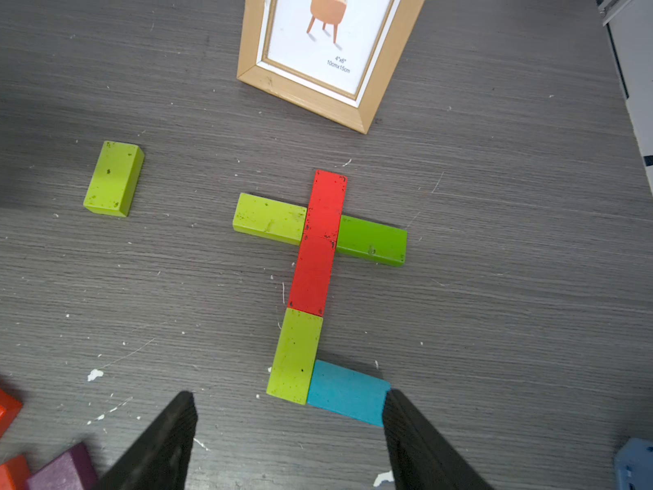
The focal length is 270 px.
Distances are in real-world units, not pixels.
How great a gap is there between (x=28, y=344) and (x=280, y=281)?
0.195 meters

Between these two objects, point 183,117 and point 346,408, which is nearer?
point 346,408

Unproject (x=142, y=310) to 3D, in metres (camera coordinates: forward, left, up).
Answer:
(0.201, 0.147, -0.048)

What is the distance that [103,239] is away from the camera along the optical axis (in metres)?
0.212

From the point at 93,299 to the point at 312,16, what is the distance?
283 millimetres

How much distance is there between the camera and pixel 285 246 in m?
0.236

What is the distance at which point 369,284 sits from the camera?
0.782 ft

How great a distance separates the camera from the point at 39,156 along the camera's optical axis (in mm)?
223

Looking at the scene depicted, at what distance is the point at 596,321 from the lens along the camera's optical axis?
0.862ft

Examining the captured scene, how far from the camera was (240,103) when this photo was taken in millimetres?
272

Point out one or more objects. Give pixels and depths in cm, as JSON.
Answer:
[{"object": "lime block", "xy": [294, 356], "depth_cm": 20.0}, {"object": "teal block", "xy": [347, 392], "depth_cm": 20.0}, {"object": "green block", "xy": [372, 242], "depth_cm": 23.5}]

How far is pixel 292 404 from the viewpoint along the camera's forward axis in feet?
0.665

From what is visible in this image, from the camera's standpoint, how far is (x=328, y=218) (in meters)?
0.234

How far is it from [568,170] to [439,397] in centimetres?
25.2

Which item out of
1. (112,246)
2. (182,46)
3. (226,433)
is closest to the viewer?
(226,433)

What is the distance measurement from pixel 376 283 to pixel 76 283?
245mm

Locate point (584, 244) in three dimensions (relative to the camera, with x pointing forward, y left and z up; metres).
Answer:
(0.284, -0.235, 0.000)

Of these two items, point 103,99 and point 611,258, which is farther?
point 611,258
